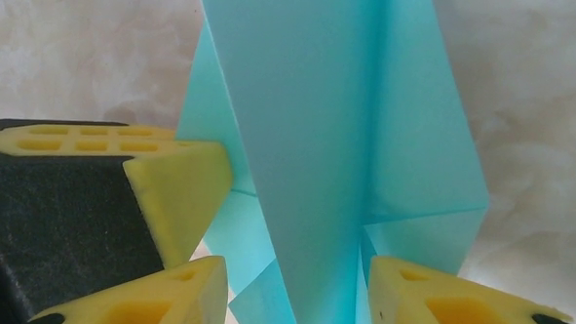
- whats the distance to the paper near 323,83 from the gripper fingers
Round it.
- approx. 0.05m
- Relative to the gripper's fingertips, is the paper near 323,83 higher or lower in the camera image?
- higher
